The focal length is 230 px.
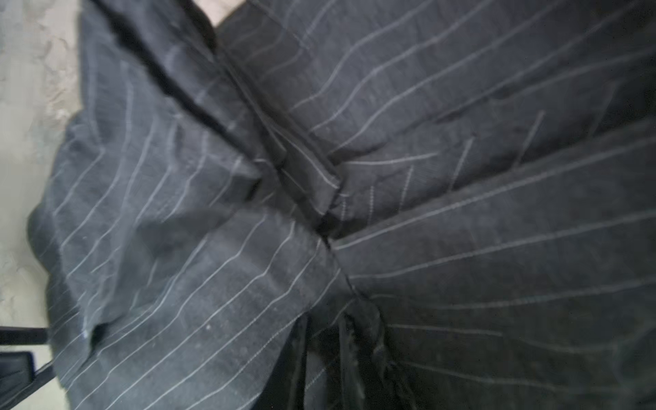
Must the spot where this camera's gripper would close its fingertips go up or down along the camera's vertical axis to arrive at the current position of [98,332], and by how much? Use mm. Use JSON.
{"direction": "down", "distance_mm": 19}

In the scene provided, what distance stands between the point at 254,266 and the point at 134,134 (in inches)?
2.83

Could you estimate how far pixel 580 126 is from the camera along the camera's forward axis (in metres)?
0.07

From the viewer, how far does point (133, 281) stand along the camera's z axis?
11.3 cm

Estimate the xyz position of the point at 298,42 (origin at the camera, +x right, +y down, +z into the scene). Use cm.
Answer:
(-1.1, -6.2, 9.6)

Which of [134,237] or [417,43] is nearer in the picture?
[417,43]

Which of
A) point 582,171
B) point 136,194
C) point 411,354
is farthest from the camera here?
point 136,194

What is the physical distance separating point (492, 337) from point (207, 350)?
0.378 ft

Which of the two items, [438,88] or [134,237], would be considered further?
[134,237]

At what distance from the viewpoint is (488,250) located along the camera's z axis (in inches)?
2.85

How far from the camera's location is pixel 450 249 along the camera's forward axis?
7.8 centimetres

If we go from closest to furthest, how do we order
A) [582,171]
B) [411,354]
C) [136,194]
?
[582,171]
[411,354]
[136,194]

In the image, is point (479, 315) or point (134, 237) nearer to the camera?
point (479, 315)

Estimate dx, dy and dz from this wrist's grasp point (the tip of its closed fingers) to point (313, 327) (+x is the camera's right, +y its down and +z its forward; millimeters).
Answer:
(-3, -2, 1)

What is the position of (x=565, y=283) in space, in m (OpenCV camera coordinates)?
(0.066, 0.021, 0.063)

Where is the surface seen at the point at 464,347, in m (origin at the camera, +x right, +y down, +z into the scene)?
(0.045, 0.044, 0.074)

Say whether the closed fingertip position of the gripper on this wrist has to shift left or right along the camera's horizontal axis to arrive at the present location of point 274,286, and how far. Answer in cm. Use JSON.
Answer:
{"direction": "left", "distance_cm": 2.0}

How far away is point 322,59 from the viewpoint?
0.305 feet

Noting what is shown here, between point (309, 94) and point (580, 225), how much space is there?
9.5 centimetres

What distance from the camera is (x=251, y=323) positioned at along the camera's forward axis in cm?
10.3

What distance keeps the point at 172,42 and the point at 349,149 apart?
0.234 ft

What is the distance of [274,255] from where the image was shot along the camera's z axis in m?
0.10

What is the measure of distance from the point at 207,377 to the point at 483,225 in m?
0.13

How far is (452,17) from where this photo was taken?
2.89 inches

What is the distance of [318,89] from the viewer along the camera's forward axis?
0.311 feet

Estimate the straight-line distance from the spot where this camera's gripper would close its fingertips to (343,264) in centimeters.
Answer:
2.8

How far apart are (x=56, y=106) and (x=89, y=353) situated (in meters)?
0.20
